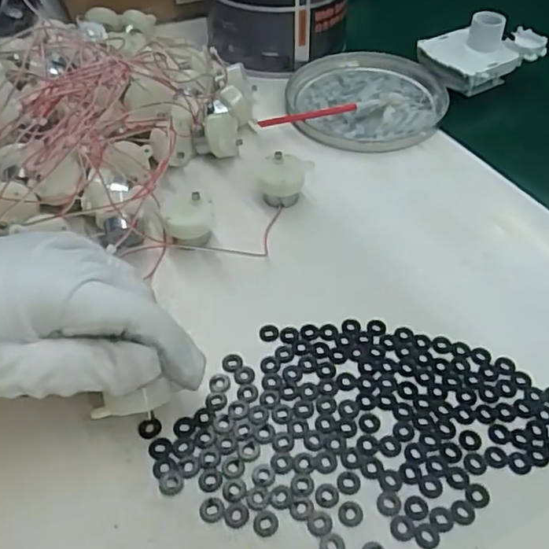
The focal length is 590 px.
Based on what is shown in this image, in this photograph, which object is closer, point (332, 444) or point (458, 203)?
point (332, 444)

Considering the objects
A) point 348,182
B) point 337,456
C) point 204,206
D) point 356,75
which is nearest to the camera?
point 337,456

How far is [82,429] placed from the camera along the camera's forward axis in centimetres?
29.5

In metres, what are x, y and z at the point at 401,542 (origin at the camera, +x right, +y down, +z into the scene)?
(0.054, 0.114, 0.257)

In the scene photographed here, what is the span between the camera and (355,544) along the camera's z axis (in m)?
0.26

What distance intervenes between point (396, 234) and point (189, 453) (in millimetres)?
186

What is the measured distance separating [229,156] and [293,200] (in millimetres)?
66

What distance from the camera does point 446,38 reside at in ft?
1.66

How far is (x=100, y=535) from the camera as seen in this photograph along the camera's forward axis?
0.859 feet

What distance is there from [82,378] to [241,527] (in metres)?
0.09

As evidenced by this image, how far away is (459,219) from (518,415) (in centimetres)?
14.3

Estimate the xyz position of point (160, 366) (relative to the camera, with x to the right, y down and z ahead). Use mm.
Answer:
(-50, 40, 269)

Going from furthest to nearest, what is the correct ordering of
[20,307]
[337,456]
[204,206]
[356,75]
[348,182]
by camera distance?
1. [356,75]
2. [348,182]
3. [204,206]
4. [337,456]
5. [20,307]

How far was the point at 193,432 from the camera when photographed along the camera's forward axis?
293mm

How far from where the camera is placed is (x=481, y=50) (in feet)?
1.59

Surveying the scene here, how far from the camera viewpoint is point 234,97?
0.44m

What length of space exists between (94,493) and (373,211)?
23.5 cm

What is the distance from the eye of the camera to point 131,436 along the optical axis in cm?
29.3

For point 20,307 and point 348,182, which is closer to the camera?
point 20,307

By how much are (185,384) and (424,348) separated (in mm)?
130

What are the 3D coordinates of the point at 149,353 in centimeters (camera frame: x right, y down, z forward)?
(-5.4, 3.4, 26.6)

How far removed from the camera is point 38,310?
25.6cm

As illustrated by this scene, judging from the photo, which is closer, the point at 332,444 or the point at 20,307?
the point at 20,307
